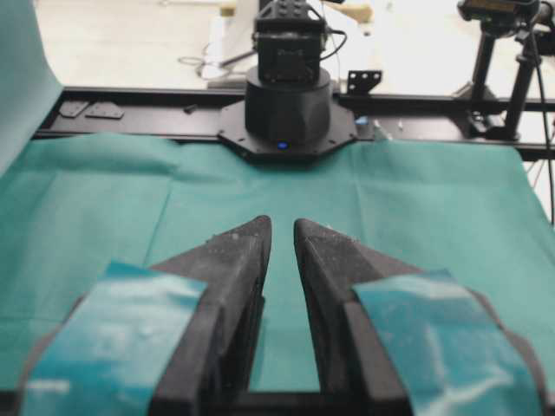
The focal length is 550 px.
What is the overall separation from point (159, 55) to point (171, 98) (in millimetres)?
2182

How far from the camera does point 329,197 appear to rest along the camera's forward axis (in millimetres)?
699

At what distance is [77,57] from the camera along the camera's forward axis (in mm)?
2934

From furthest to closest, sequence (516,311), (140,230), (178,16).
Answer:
(178,16) → (140,230) → (516,311)

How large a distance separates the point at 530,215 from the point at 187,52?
8.628 feet

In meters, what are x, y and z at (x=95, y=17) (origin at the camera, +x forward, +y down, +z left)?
(3.548, -1.205, 1.109)

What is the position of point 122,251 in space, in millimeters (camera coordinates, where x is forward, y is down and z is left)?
(596, 51, 157)

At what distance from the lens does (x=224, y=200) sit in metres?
0.686

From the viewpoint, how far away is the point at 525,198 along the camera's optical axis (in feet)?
2.301

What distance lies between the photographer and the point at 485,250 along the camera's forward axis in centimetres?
61.0

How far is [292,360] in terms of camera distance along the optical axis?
484mm

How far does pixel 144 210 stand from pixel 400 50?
2.207 meters

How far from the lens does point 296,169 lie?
2.467 ft

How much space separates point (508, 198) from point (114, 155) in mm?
524

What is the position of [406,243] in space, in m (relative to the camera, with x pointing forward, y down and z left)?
(0.621, 0.044, -0.156)

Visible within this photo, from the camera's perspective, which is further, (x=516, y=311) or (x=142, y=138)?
(x=142, y=138)

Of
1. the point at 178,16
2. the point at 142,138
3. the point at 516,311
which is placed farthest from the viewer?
the point at 178,16

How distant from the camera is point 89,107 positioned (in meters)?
0.926

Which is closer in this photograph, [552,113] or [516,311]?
[516,311]

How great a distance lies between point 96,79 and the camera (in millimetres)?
2691

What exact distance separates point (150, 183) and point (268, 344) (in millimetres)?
303

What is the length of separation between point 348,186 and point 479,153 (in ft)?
0.678

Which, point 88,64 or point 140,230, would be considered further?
point 88,64
